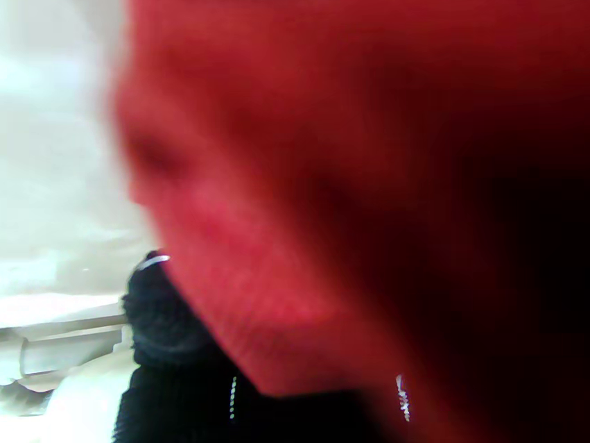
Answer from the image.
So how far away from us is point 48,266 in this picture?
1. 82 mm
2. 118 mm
2.
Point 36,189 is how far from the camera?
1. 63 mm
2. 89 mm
2.
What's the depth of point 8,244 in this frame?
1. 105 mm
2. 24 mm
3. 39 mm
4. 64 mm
1.
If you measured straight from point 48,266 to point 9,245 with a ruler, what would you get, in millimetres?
15 mm
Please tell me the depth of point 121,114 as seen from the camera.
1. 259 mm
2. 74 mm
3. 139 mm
2.
